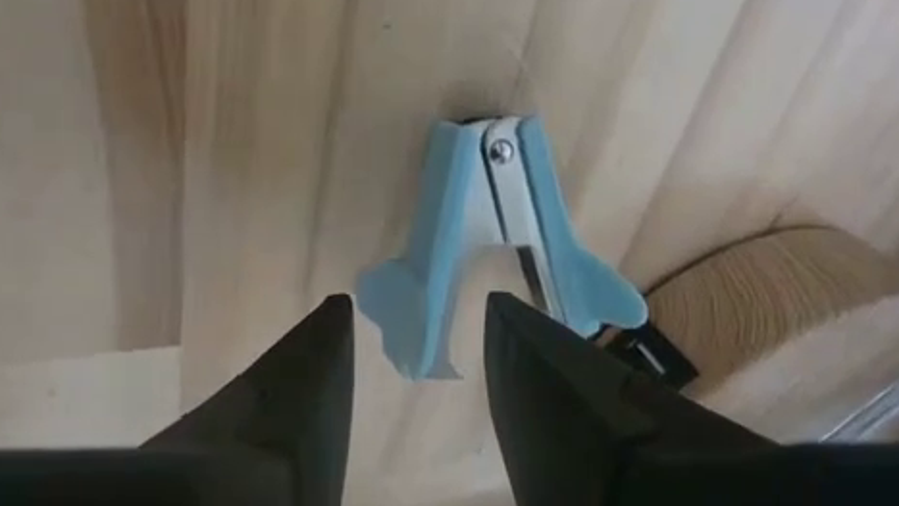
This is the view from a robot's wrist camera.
Before approaching the light blue stapler remover, the arm must first move 1.2 cm to the right and 1.7 cm up.
Moving straight along its axis, the tool tip reaches the level of the light blue stapler remover after 1.5 cm.
